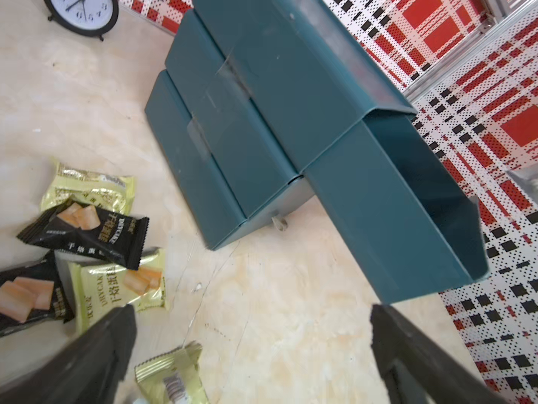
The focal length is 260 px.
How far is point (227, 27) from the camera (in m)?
0.230
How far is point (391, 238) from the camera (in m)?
0.170
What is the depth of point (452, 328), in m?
0.550
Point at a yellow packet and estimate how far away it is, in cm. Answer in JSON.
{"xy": [170, 371], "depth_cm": 20.5}
